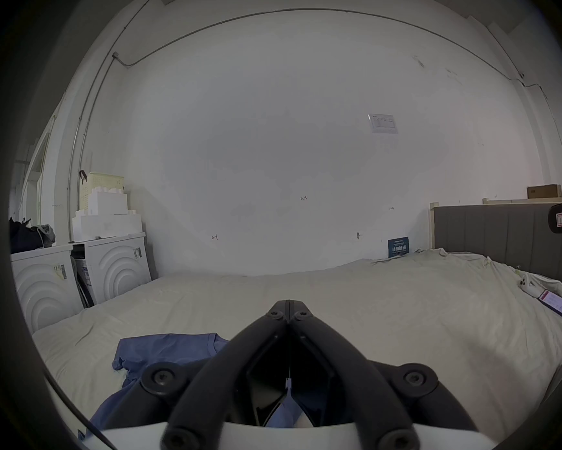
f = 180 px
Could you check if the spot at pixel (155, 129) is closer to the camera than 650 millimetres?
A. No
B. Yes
A
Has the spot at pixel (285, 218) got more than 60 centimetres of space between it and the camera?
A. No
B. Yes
B
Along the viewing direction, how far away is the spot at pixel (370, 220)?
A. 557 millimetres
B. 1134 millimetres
B
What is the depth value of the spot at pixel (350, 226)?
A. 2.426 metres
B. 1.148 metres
B
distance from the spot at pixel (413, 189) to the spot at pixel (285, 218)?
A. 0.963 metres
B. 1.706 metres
A
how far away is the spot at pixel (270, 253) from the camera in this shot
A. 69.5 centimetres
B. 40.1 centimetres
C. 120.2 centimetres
C
